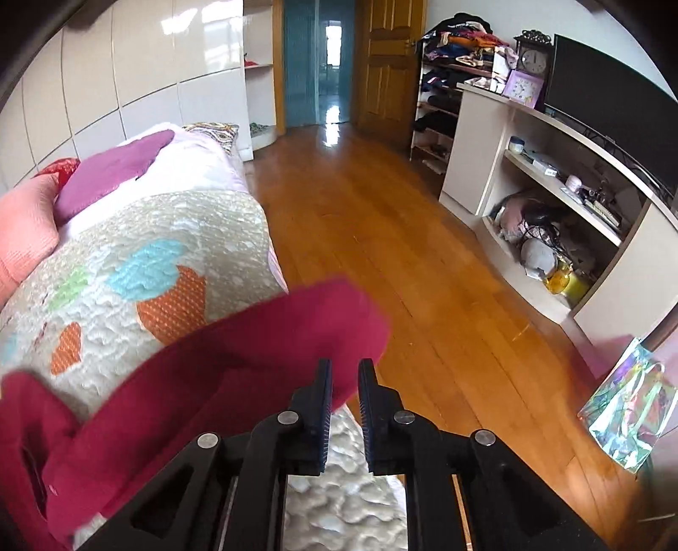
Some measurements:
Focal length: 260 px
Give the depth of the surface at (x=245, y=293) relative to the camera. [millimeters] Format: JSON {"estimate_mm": 241}
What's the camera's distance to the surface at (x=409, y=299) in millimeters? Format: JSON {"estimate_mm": 922}
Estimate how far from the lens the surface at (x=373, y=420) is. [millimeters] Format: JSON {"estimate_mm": 75}
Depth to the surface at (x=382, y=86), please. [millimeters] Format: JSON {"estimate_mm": 1767}
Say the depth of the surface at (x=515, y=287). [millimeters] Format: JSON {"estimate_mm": 936}
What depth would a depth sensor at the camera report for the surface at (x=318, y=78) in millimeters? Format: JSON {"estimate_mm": 2005}
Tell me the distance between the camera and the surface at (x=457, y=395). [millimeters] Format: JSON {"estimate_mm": 688}
